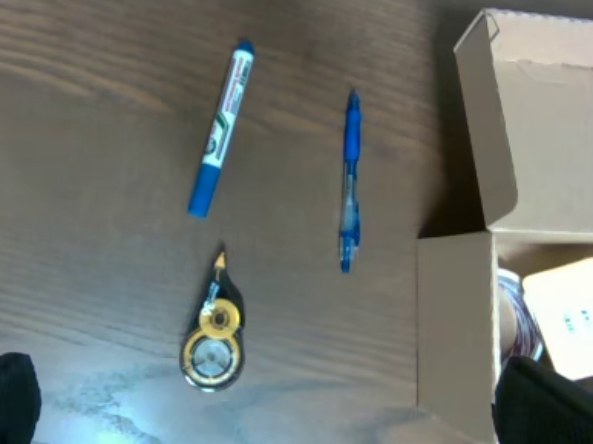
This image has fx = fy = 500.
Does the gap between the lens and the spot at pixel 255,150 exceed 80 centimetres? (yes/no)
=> no
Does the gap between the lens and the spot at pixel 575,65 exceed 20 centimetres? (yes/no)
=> yes
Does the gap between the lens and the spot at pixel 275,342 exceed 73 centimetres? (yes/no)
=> no
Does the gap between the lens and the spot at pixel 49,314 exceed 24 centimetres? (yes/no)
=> yes
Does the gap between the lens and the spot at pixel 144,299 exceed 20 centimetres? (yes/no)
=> yes
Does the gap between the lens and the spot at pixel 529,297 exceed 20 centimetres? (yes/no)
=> yes
